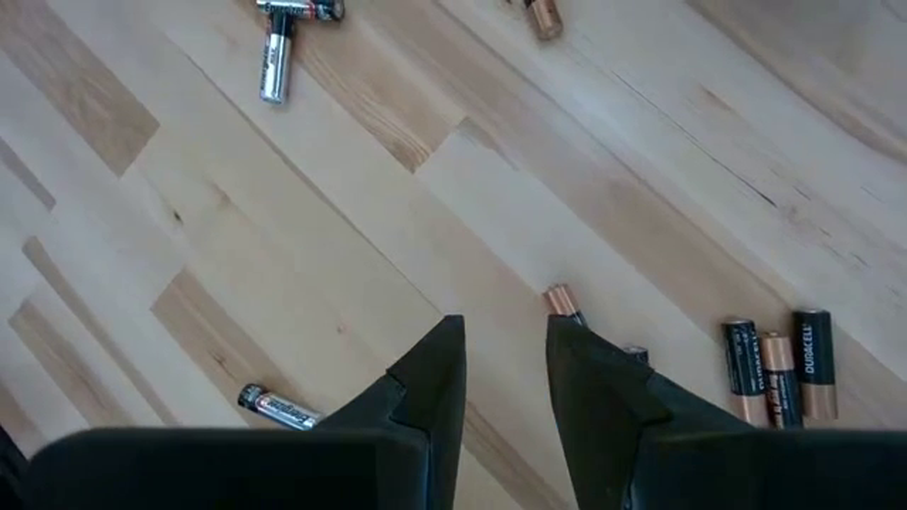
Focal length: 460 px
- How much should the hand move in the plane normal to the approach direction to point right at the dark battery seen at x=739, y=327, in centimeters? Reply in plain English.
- The sideways and vertical offset from the gripper's axis to the dark battery seen at x=739, y=327 is 11.9 cm to the right and 4.8 cm down.
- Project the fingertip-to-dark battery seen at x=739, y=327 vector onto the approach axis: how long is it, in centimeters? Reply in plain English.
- Ignoring sideways offset, the dark battery seen at x=739, y=327 is ahead of the fingertips along the approach axis by 9.1 cm.
